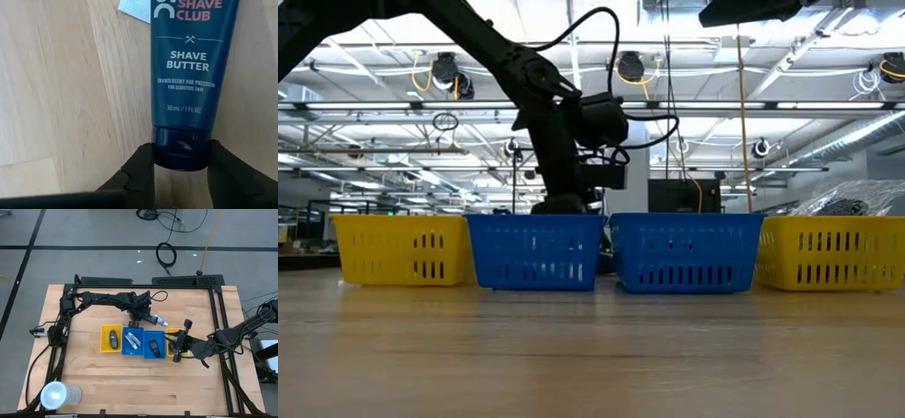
**Is the navy shave-butter tube located at (191, 68) less than 3.4 inches away from the gripper tips or not? Write 1 for yes and 0 for no.**
1

